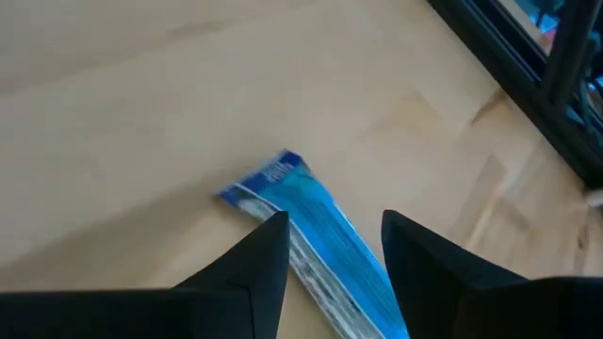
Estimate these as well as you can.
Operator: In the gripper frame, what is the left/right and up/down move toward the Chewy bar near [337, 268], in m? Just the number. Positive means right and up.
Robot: [0.002, -0.026]
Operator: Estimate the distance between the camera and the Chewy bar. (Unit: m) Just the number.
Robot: 0.125
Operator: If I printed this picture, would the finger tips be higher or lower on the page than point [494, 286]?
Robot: higher
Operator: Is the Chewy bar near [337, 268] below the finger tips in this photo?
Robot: yes
